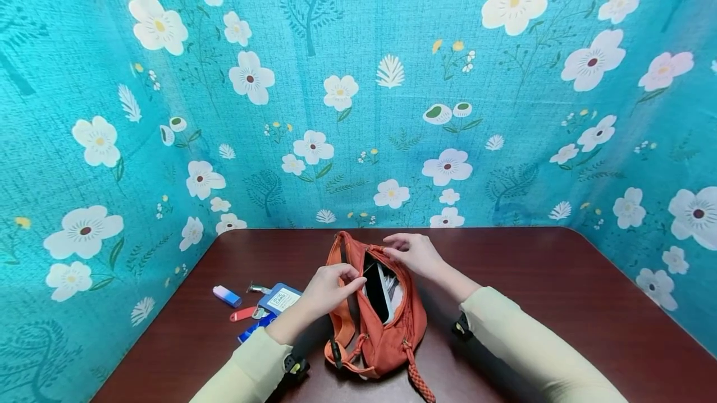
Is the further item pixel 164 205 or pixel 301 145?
pixel 301 145

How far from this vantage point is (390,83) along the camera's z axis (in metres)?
0.53

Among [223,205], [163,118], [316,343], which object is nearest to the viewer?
[316,343]

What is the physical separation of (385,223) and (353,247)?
23.3 centimetres

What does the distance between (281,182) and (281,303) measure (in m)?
0.32

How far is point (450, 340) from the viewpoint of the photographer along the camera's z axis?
462 mm

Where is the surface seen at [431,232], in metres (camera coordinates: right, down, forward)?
(0.210, 0.099, 0.769)

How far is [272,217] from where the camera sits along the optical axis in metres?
0.76

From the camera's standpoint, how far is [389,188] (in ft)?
2.29

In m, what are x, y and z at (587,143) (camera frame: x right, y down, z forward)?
(0.507, -0.143, 0.597)

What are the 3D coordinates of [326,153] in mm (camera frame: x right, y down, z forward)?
(-74, -122, 606)

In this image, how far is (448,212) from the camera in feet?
2.43

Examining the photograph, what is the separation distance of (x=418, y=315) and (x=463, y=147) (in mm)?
413

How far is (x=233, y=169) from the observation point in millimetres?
662

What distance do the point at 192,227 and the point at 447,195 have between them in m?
0.63

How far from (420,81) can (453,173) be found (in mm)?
257

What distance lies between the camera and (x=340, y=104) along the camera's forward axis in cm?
53.8

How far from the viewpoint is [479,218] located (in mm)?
755

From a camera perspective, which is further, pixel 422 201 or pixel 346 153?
pixel 422 201

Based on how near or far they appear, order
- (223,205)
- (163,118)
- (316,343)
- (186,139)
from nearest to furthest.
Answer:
(316,343), (163,118), (186,139), (223,205)

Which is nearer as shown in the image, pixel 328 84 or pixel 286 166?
pixel 328 84

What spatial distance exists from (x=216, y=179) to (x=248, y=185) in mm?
81

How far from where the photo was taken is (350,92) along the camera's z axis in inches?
20.69
